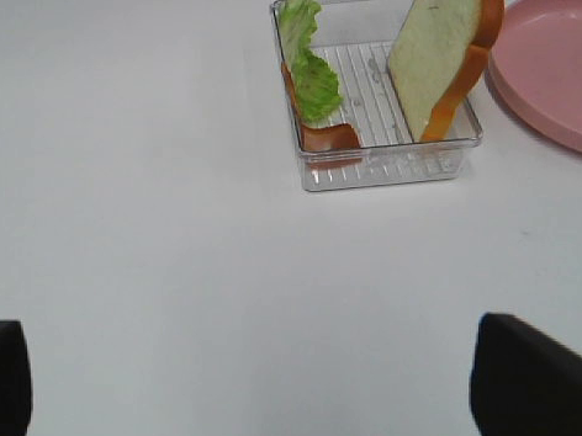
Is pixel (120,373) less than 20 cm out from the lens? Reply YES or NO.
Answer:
NO
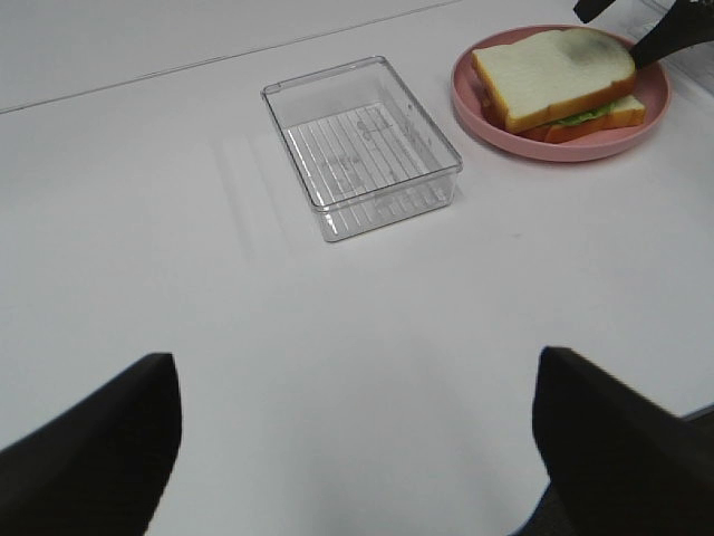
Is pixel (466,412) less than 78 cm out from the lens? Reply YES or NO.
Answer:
YES
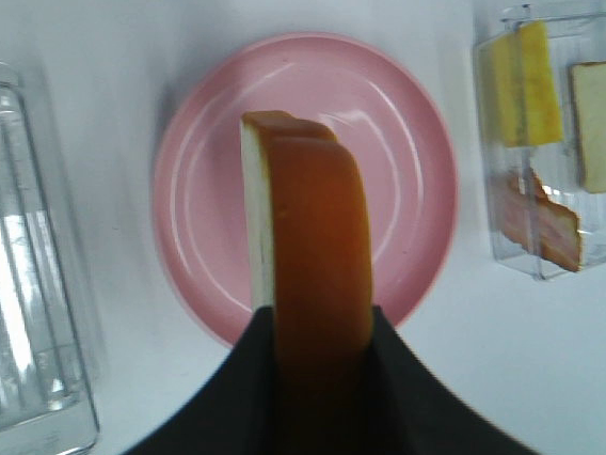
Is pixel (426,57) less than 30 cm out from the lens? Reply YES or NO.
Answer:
NO
